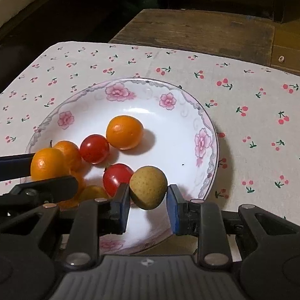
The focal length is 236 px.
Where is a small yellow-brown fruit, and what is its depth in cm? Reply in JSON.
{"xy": [148, 186], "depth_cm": 14.1}
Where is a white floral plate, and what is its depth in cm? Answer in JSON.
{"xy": [176, 104], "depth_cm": 23.3}
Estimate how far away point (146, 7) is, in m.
0.881
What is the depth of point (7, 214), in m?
0.102
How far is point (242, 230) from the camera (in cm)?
7.7
